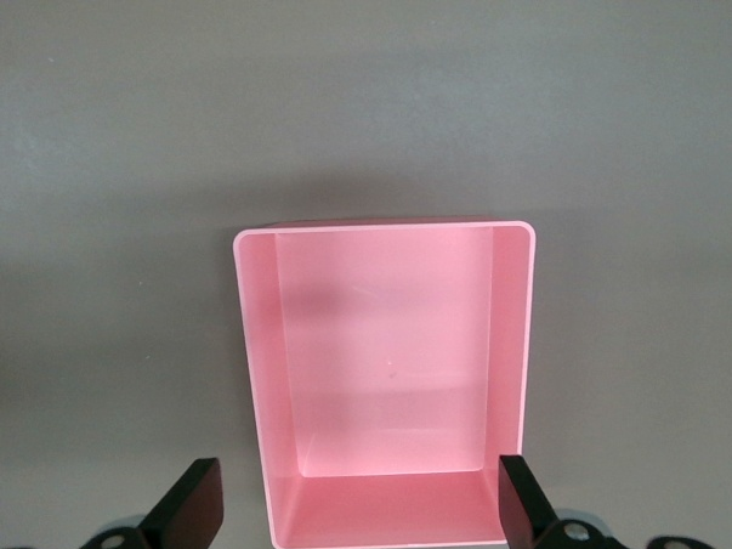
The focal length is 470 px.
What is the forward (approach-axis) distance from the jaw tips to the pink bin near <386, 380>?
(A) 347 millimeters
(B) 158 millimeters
A
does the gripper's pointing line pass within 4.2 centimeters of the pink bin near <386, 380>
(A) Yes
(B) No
B
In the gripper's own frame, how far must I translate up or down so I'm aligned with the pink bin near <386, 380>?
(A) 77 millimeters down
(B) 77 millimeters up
A
